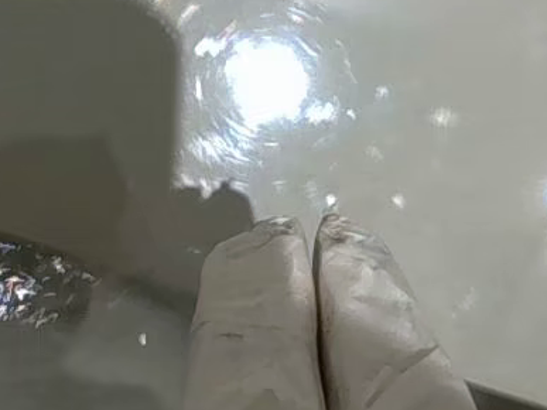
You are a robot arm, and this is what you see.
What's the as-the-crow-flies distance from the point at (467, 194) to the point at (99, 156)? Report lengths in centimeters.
8
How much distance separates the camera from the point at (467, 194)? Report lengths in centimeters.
19
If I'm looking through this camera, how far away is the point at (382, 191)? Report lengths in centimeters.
19
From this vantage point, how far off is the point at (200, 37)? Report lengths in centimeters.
18
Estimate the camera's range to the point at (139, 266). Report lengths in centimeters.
18
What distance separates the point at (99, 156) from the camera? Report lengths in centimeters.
18
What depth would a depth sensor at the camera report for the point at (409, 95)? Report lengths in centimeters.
19
